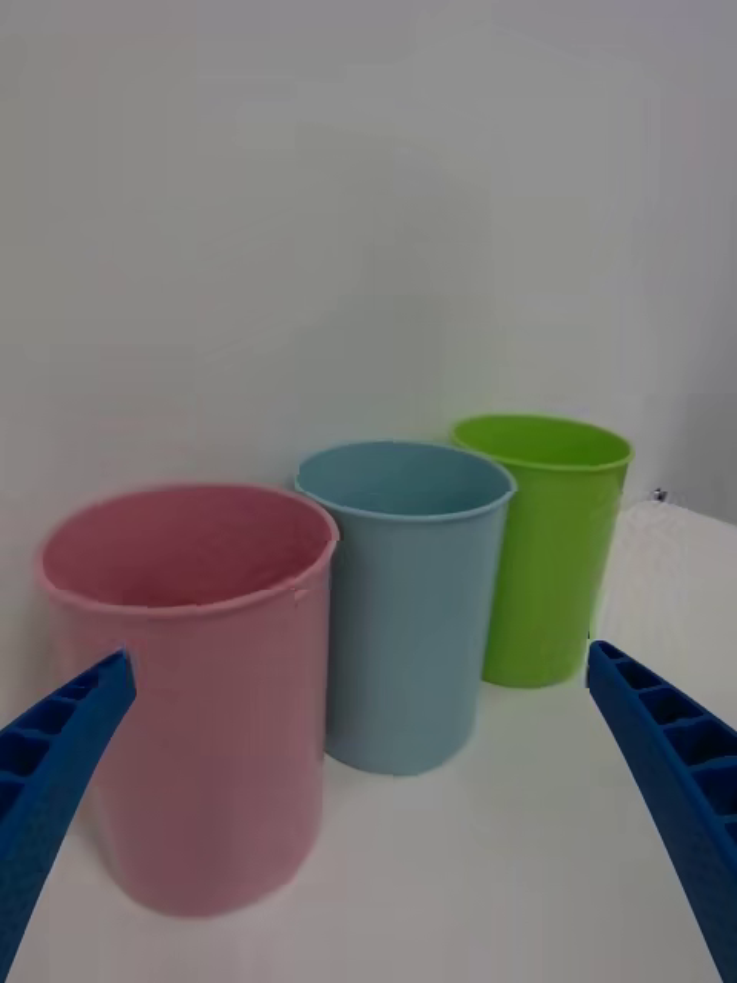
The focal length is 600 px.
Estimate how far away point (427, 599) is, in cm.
40.9
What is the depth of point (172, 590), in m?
0.431
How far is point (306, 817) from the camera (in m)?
0.392
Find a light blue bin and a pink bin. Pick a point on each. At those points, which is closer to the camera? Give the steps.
Light blue bin: at (407, 599), depth ~ 40.7 cm
Pink bin: at (194, 690), depth ~ 29.8 cm
Compare the depths: 29.8 < 40.7
Answer: pink bin
